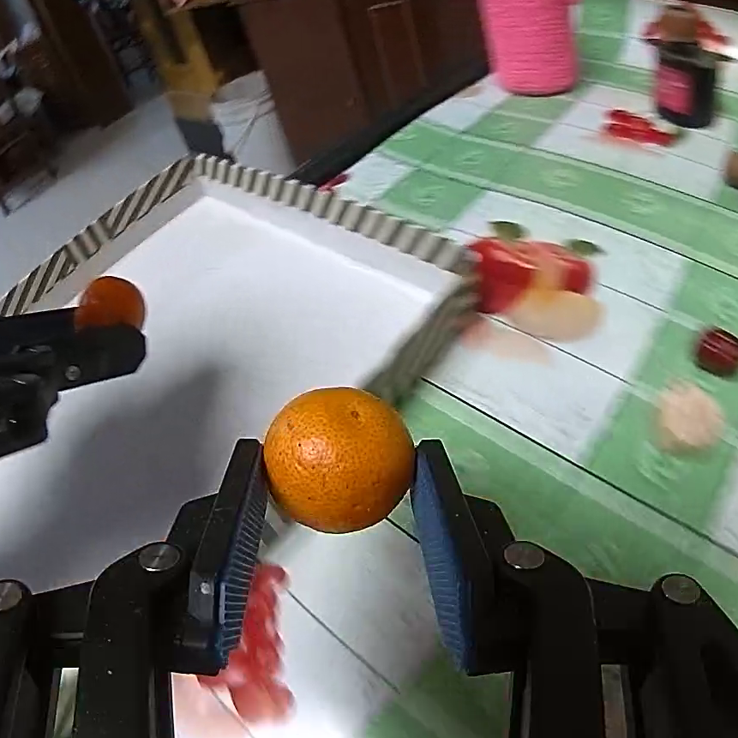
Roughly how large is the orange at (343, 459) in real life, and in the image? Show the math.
Physical span ≈ 3.2 cm
Opposite edges: (266, 467), (413, 452)
Span in pixels = √((413 - 266)² + (467 - 452)²) = 148 px
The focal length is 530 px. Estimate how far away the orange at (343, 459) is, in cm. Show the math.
Distance from the camera = focal length · physical span / span in pixels = 530 · 3.2 / 148 = 11.5 cm
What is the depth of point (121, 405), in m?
0.254
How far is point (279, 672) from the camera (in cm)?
15.5
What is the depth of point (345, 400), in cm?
11.6
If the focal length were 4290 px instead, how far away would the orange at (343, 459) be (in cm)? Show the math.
Distance from the camera = focal length · physical span / span in pixels = 4290 · 3.2 / 148 = 92.8 cm
